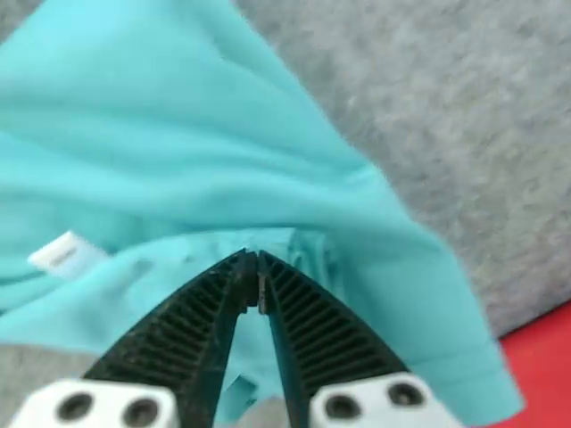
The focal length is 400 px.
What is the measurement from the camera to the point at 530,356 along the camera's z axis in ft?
0.543

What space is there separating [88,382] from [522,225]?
0.490ft

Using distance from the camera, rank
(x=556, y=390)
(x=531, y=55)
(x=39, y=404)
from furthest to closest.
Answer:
(x=556, y=390), (x=531, y=55), (x=39, y=404)

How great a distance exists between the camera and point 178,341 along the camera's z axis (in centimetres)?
9.2

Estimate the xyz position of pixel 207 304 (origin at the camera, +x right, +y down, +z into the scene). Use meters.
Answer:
(-0.019, 0.024, 0.105)

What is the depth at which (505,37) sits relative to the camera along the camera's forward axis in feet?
0.408

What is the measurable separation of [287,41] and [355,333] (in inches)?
3.47

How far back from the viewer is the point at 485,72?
0.423 feet

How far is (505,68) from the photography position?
12.8cm

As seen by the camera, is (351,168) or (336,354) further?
(351,168)

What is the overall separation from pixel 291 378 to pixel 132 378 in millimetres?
33

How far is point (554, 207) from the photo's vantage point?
148 millimetres

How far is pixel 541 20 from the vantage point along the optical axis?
0.122 m

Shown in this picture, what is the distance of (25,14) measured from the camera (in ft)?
0.409

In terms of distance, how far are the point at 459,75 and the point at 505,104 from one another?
1.9cm

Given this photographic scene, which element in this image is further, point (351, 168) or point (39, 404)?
point (351, 168)

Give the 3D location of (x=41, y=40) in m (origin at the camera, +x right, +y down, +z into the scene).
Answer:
(-0.072, -0.051, 0.122)
